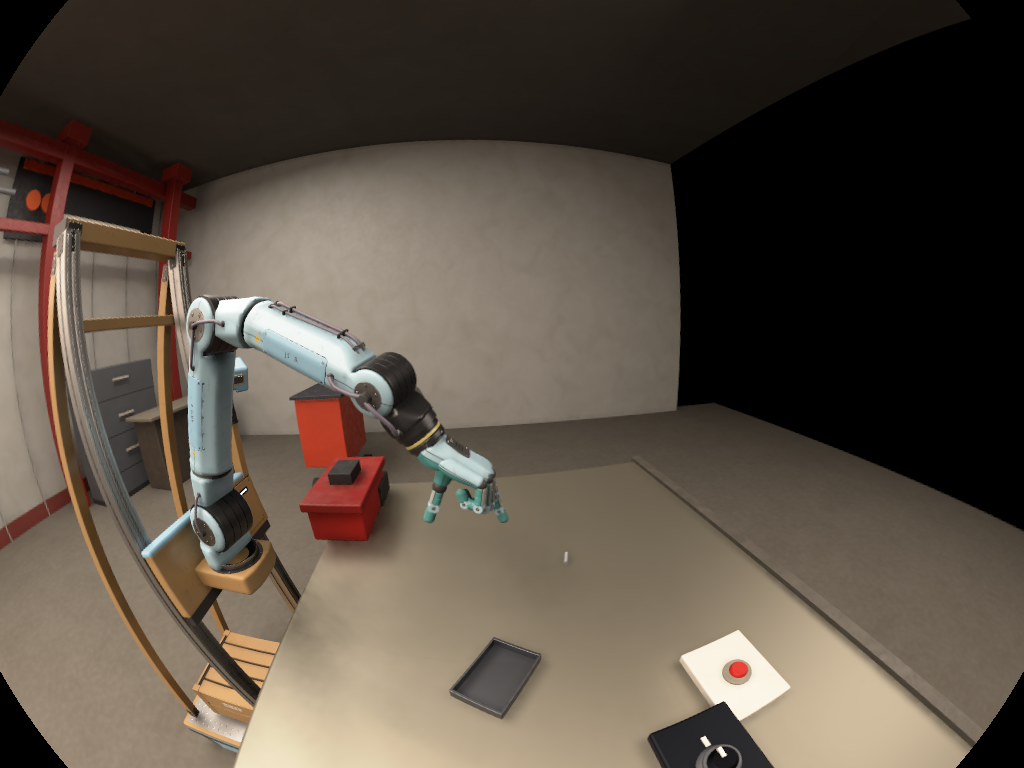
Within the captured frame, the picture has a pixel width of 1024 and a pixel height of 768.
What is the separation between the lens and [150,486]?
90.00 inches

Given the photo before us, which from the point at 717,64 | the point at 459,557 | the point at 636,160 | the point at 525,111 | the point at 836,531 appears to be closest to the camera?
the point at 459,557

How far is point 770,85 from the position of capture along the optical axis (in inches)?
77.77

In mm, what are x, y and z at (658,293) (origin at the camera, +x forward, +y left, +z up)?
(4841, -2178, 1346)

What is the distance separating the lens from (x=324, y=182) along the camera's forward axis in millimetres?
3824

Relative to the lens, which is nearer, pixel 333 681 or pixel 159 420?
pixel 333 681

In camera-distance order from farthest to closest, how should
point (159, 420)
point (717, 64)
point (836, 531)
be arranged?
point (159, 420), point (717, 64), point (836, 531)

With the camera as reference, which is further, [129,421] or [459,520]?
[129,421]

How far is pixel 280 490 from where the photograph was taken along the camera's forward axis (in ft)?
8.91

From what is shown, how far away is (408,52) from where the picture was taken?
6.868 ft

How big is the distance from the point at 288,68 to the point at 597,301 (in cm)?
468.1

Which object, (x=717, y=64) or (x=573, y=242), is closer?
(x=717, y=64)

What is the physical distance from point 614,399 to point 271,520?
448.9 centimetres

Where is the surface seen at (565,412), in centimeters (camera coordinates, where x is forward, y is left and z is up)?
(492.3, -75.2, -40.0)

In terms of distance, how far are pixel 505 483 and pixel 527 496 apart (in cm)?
13.7

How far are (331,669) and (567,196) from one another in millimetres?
5155

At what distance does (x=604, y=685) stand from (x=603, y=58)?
4.08 metres

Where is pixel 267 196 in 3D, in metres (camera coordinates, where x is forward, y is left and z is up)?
(3.693, 3.477, 2.667)

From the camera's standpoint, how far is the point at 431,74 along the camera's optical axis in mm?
2494

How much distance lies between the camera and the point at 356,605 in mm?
656

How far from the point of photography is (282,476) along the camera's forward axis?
3011mm

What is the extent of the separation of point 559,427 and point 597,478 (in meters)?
3.32

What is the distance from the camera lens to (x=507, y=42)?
82.01 inches
